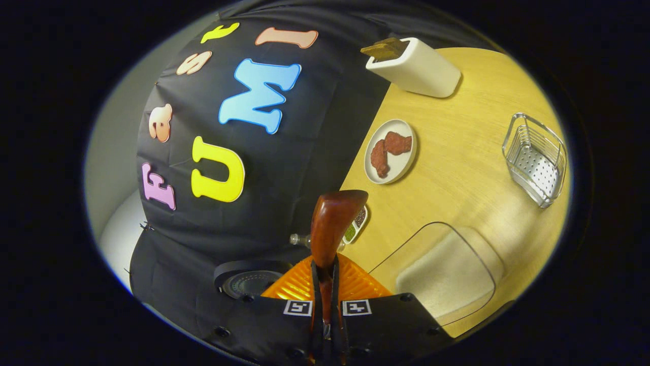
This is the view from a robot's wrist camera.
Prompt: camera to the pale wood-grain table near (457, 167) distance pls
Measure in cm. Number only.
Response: 24.5

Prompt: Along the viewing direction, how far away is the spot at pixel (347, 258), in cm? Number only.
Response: 12.5

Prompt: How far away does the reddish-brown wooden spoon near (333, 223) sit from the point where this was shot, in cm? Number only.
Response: 9.7

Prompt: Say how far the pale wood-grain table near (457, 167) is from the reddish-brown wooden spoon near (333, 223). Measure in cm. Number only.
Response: 30.0

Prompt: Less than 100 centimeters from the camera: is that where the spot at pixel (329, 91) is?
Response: Yes

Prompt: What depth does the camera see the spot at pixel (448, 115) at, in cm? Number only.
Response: 26.9

